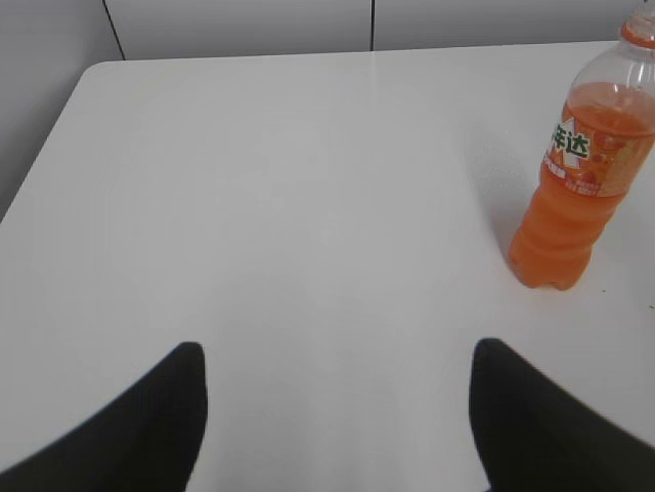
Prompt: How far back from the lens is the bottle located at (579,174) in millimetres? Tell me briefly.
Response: Roughly 338 mm from the viewpoint.

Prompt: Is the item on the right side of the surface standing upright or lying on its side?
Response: It is standing upright.

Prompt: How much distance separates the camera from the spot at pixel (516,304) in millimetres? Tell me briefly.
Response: 408 mm.

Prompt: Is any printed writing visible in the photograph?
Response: Yes, on the label.

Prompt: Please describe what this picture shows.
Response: The picture shows a plastic bottle of orange liquid on the right side of a plain white surface, with two dark gripper fingers at the bottom edge.

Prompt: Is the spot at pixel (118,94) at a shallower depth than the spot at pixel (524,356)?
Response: No.

